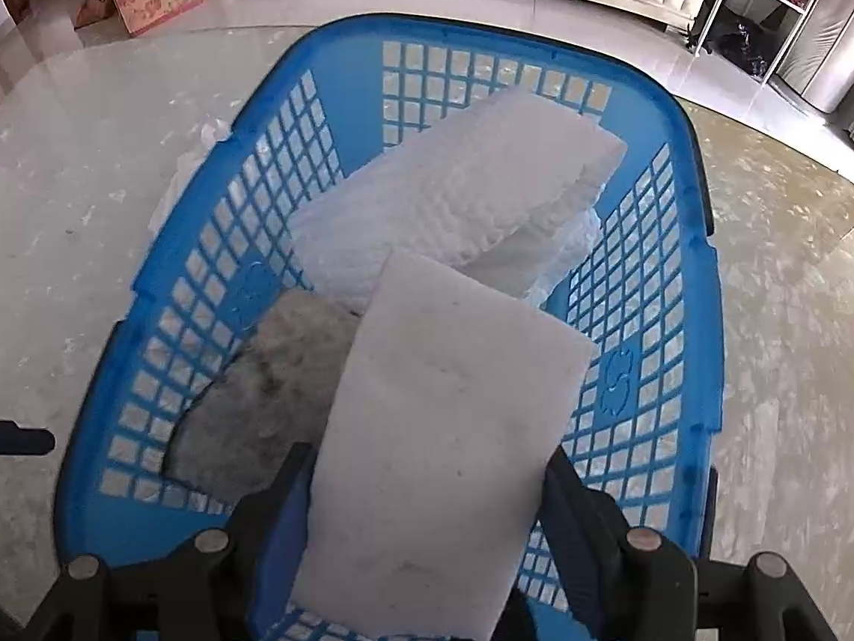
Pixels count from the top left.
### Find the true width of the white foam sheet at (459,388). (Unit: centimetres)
5.6

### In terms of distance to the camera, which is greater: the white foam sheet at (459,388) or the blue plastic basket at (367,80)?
blue plastic basket

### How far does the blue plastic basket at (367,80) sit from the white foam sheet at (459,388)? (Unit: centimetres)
20.6

